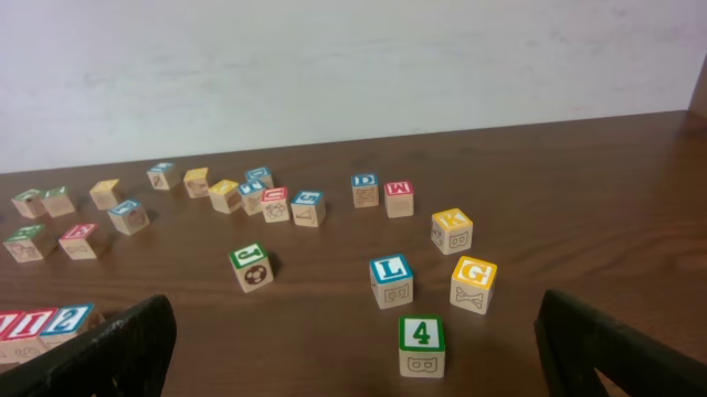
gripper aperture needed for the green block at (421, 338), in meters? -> ~0.030 meters
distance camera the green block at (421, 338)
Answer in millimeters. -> ~244 millimeters
